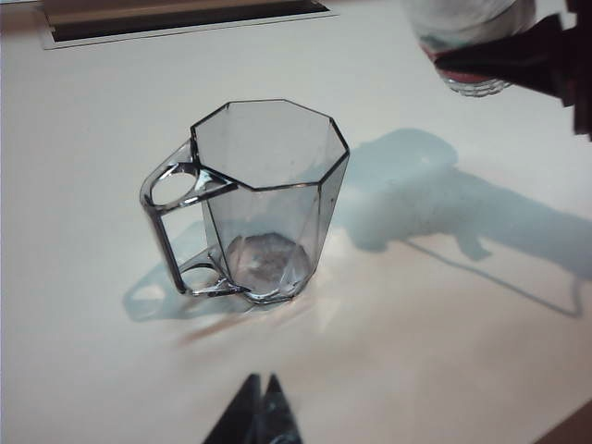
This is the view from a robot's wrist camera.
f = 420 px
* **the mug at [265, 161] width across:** 3.8 in
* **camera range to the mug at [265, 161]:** 10.1 in
